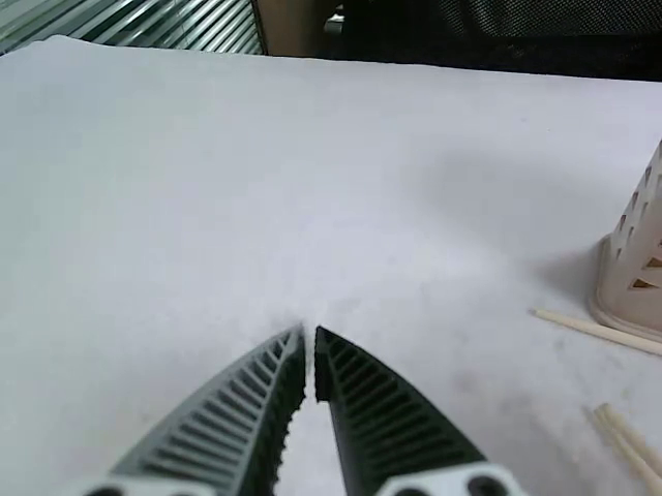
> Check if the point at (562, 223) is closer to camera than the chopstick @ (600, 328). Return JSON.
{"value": false}
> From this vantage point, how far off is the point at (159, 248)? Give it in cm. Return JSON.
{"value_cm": 29.5}
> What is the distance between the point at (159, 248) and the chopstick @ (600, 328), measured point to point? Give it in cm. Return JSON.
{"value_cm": 25.3}
